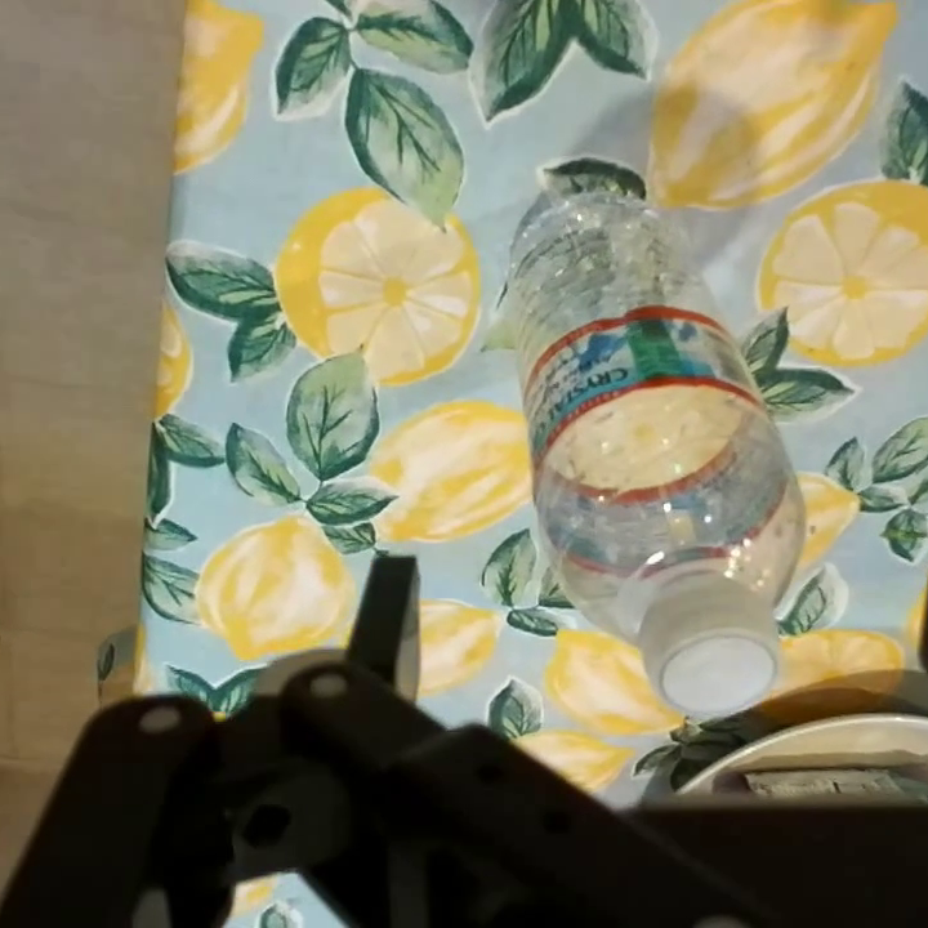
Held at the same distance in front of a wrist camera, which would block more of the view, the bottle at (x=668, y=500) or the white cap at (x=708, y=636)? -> the bottle
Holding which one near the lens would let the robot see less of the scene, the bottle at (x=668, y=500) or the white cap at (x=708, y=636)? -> the bottle
